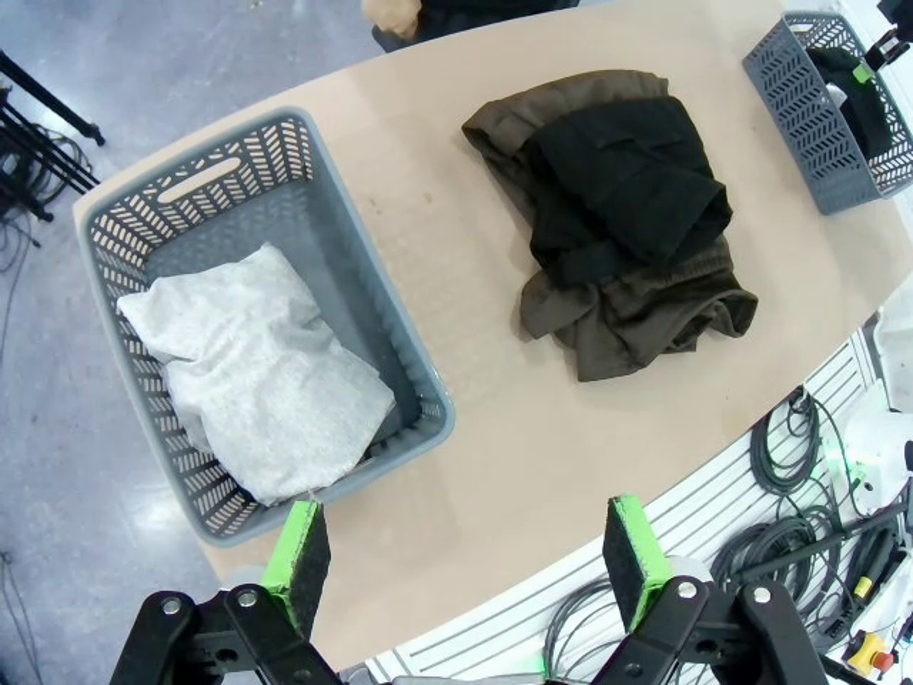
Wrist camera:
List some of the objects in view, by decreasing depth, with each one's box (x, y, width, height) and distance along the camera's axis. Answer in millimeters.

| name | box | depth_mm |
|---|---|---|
| gray plastic basket | [743, 13, 170, 201] | 563 |
| dark brown folded cloth | [521, 237, 237, 144] | 513 |
| black folded cloth | [807, 49, 85, 111] | 509 |
| dark brown folded cloth | [462, 70, 206, 154] | 483 |
| gray plastic basket | [77, 110, 377, 437] | 477 |
| black folded cloth | [525, 97, 207, 191] | 432 |
| light gray folded cloth | [118, 244, 276, 261] | 366 |

